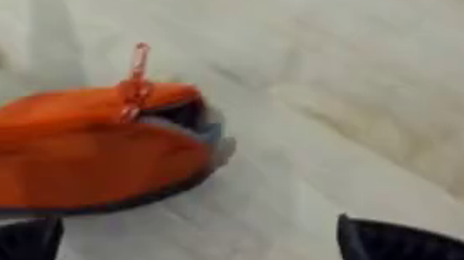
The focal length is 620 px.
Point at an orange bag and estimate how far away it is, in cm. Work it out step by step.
Location: (80, 151)
Opposite edges: (43, 94), (86, 211)
Size in the image = √((86 - 43)² + (211 - 94)²) = 125 px
Actual size ≈ 8.9 cm
Distance = focal length · actual size / size in the image = 620 · 8.9 / 125 = 44.1 cm
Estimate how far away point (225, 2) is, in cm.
49.9
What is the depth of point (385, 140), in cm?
44.9
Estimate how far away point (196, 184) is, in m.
0.470
